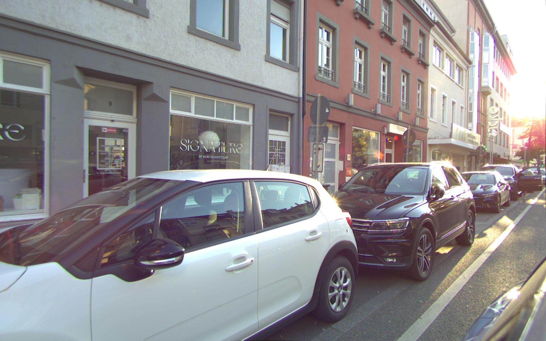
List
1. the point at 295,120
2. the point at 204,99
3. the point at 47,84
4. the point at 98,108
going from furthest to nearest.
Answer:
the point at 295,120 → the point at 204,99 → the point at 98,108 → the point at 47,84

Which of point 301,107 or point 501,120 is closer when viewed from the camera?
point 301,107

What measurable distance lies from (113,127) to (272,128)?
13.8 feet

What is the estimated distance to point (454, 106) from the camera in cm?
2086

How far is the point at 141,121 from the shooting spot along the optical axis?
19.6 ft

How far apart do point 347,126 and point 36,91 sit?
933cm

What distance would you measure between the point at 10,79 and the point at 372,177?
6709 millimetres

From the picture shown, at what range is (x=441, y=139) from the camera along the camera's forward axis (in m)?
16.9

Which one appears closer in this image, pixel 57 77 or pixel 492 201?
pixel 57 77

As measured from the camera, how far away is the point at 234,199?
3.75m

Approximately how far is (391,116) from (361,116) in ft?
8.83

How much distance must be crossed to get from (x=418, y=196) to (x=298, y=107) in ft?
17.7

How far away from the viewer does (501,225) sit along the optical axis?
7514mm

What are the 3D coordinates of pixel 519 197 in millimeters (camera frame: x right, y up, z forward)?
(12417, -1460, 13982)

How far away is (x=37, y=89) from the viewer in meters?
4.58

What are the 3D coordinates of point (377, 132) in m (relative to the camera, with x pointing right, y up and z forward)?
(5.03, 1.57, 13.16)

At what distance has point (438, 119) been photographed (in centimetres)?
1836

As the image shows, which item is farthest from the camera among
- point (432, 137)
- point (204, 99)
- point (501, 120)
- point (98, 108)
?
point (501, 120)

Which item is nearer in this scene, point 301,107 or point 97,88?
point 97,88

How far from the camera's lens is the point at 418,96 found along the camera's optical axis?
52.6 feet

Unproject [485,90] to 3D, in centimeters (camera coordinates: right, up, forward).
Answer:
(2154, 733, 2814)

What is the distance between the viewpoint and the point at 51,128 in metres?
4.72

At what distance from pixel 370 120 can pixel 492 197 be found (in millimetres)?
5118
